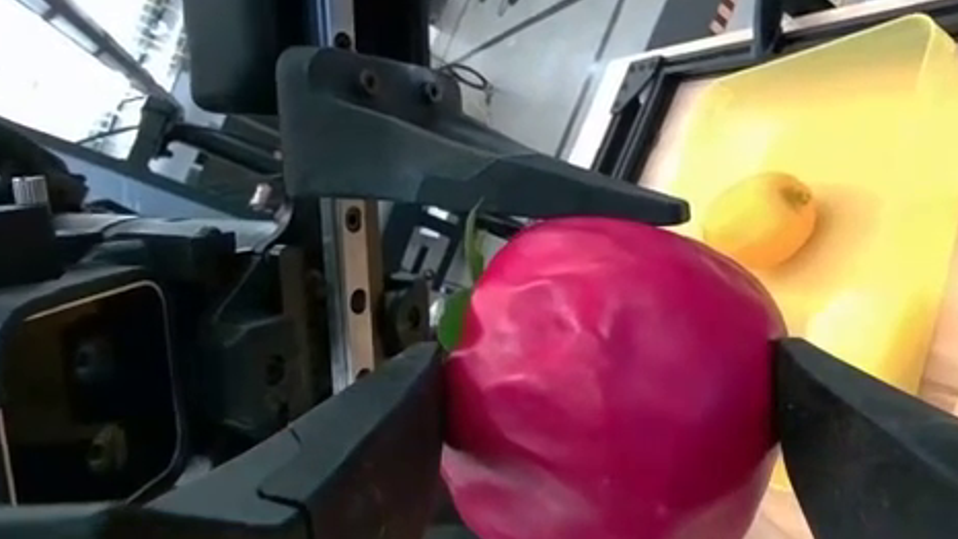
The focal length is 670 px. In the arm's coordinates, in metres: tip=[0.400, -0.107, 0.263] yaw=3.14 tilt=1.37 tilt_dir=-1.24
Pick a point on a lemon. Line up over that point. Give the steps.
Lemon: pixel (759, 214)
Where the gripper would land: (610, 372)
Error right in the image ≈ -0.087 m (as if seen from straight overhead; perspective puts the point's pixel right of the landing spot)
Error up in the image ≈ 0.262 m
Image right, in the arm's axes = (cos(yaw), sin(yaw)) = (cos(3.14), sin(3.14)) = (-1.000, 0.002)
Image up, in the arm's axes = (-sin(yaw), cos(yaw)) = (-0.002, -1.000)
Move = error right × image right + error up × image up = -0.087 × (-1.000, 0.002) + 0.262 × (-0.002, -1.000) = (0.086, -0.262) m
Target = tip + move = (0.400, -0.107) + (0.086, -0.262) = (0.486, -0.369) m
Length of the move = √(0.086² + (-0.262)²) = 0.276 m
Lined up before the move (within 0.02 m)? 0.276 ≥ 0.02, so no
